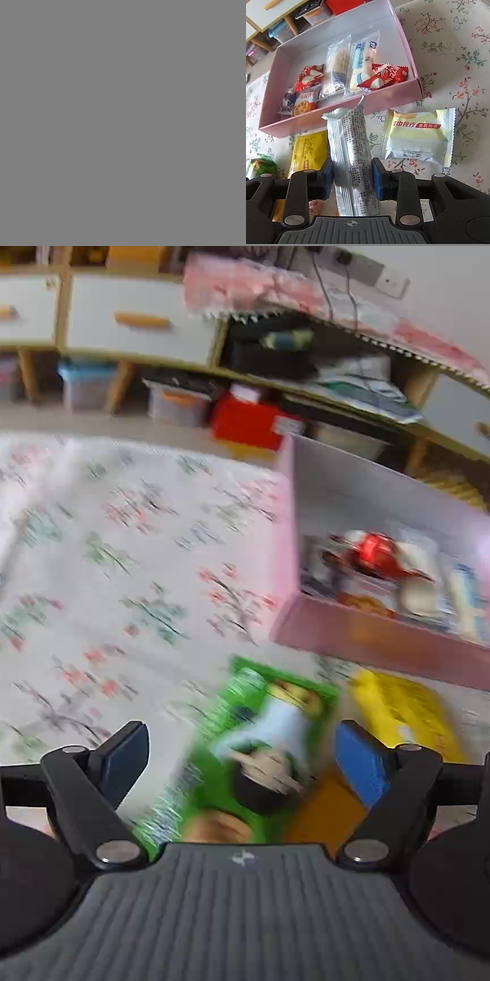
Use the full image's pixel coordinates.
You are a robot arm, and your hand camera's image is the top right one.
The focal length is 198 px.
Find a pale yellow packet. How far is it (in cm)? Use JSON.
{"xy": [419, 136], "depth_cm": 20.3}
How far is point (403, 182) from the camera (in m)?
0.08
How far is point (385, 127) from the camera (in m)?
0.23
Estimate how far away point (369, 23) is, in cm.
33.9
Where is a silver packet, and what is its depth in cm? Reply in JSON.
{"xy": [352, 152], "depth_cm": 12.5}
